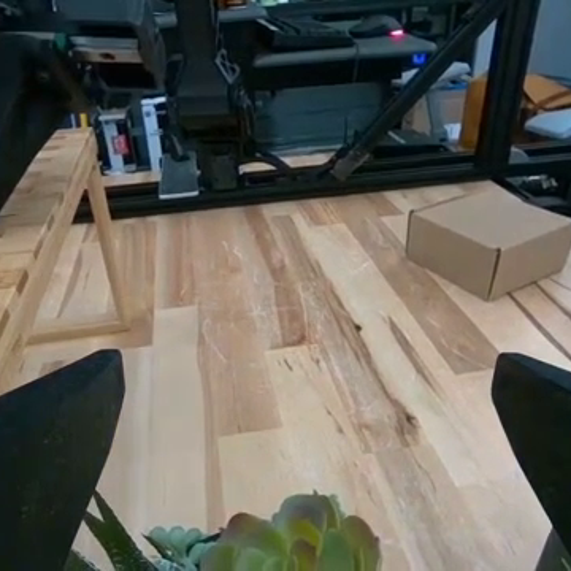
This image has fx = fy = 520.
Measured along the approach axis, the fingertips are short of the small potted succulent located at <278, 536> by 6 cm.
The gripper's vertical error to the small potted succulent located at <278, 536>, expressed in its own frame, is 10 cm down.
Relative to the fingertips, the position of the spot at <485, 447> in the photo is lower.
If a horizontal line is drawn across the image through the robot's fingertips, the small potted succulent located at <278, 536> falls below it.
